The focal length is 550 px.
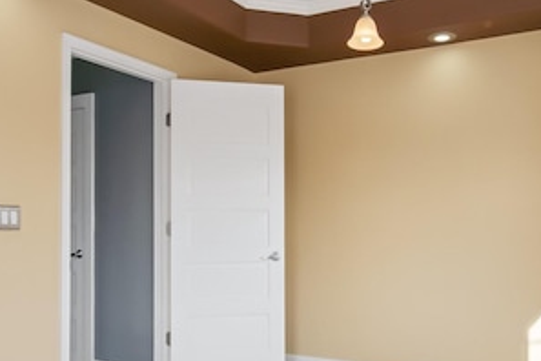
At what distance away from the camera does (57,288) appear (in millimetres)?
3052

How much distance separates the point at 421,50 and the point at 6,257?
3.08 meters

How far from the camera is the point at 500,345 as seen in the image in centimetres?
363

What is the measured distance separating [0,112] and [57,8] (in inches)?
27.6

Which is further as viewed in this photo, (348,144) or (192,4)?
(348,144)

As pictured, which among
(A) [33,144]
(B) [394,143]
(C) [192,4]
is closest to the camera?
(A) [33,144]

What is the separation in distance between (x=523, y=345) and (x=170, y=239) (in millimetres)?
2554

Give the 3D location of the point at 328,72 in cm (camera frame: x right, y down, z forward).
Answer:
(49, -86, 453)

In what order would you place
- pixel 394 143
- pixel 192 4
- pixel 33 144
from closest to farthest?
1. pixel 33 144
2. pixel 192 4
3. pixel 394 143

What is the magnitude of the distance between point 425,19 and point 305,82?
121 centimetres

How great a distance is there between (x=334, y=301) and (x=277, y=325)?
65 cm

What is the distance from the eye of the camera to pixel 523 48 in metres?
3.75

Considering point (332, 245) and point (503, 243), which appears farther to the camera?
point (332, 245)

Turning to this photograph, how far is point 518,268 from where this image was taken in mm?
3616

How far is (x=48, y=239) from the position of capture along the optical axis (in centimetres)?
304

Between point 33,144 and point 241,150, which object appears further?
point 241,150

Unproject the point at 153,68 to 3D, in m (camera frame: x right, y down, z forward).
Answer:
(-0.76, -0.72, 3.82)

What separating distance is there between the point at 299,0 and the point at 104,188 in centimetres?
201

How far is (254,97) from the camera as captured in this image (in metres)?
4.08

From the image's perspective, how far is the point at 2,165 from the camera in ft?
9.38

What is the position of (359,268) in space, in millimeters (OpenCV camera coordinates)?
(722, 713, 4273)

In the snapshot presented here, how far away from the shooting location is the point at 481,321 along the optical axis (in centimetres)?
371

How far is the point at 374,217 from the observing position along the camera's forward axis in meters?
4.23
